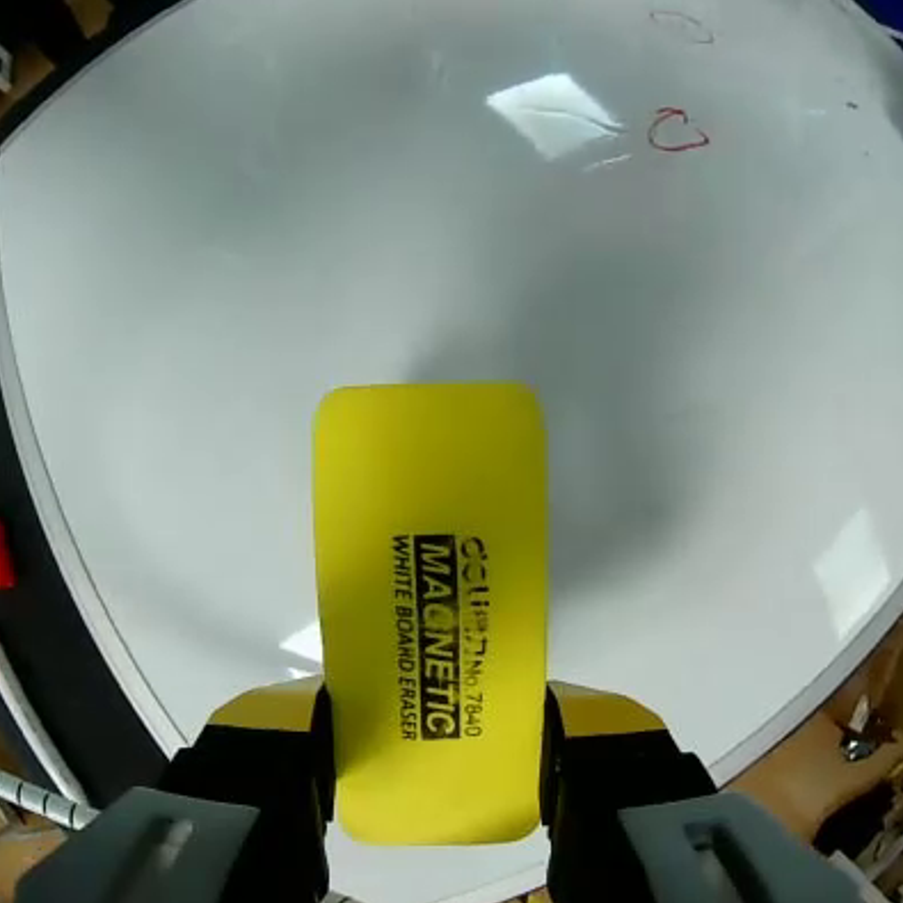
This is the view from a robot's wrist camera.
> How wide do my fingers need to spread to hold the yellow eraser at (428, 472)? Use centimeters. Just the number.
4.3
